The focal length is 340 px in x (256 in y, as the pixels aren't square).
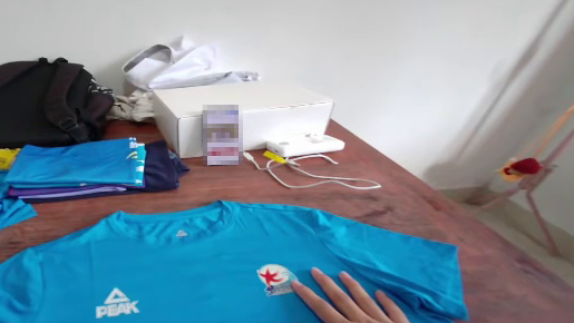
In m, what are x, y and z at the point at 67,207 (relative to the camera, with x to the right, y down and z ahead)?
(-0.362, 0.104, 0.503)

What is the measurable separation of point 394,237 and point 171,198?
0.34m

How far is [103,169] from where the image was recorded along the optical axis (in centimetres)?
53.6

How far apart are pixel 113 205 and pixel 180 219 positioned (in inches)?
4.78

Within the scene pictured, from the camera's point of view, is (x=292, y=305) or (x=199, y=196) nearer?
(x=292, y=305)

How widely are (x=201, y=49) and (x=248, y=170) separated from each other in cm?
52.5

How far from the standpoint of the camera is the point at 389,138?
149.6cm

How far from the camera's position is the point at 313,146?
77.3cm

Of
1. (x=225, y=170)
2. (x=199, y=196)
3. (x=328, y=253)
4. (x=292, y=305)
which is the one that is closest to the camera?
(x=292, y=305)

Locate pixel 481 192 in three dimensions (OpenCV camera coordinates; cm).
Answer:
(86.8, 19.8, 207.2)

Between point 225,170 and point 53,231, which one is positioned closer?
point 53,231

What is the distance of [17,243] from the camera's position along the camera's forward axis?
1.360 feet

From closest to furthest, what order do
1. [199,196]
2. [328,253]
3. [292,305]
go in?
[292,305] → [328,253] → [199,196]

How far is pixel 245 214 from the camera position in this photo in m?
0.56

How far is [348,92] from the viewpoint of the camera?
133.4 centimetres

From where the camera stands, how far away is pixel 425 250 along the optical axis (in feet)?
1.86

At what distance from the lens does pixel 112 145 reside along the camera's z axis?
618mm

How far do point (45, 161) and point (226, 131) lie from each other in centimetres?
34.9

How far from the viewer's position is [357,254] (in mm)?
522

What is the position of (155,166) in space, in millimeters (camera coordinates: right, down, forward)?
(-249, 14, 628)

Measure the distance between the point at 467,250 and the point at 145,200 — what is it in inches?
18.63

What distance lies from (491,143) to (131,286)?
1.65 metres
